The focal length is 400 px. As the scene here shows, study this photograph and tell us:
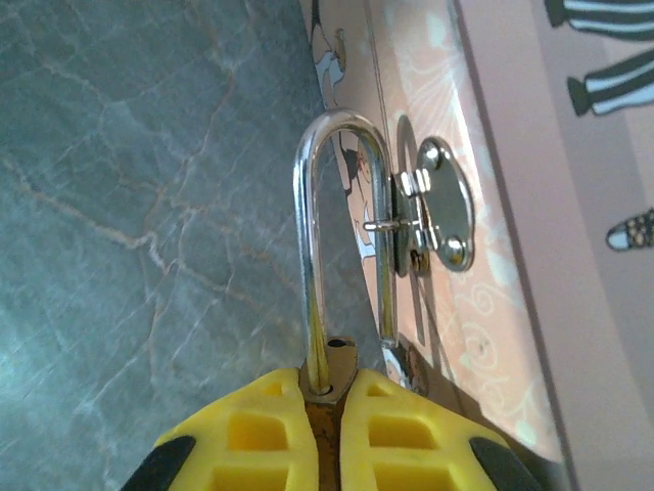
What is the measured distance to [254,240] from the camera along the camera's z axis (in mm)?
135

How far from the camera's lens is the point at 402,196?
0.287 feet

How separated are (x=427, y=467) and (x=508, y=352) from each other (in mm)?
22

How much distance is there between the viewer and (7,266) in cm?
12.1

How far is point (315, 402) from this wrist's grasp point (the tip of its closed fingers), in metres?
0.02

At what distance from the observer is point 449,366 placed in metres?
0.09

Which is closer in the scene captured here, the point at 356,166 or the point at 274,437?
the point at 274,437

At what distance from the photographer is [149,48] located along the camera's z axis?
13.4cm

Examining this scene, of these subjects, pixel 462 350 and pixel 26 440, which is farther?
pixel 26 440

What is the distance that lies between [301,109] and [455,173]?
0.294 feet

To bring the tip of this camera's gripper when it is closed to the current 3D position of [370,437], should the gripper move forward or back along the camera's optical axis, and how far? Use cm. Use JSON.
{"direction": "back", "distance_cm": 2.3}

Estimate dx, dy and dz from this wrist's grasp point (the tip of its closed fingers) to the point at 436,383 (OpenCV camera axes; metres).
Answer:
(0.025, -0.001, 0.003)

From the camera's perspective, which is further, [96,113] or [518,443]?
[96,113]

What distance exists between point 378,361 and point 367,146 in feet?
0.27

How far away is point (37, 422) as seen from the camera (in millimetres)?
119

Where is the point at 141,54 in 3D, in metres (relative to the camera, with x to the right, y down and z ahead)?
(-0.064, -0.063, 0.134)

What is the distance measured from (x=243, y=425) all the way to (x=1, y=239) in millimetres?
104

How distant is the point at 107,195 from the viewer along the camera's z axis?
0.13 meters

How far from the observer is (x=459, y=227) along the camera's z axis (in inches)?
2.72

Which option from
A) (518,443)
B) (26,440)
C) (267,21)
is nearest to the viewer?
(518,443)

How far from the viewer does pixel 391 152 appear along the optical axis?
0.10 meters

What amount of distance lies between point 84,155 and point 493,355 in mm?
131

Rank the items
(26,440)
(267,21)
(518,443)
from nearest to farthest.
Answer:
(518,443), (26,440), (267,21)

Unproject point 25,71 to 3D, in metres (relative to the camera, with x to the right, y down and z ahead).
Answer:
(-0.098, -0.055, 0.126)

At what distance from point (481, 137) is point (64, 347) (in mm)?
130

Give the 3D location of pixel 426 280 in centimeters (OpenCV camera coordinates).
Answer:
(2.2, 0.9, 9.0)

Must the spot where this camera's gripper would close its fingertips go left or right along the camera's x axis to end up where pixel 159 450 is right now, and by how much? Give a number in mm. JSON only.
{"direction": "left", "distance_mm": 26}
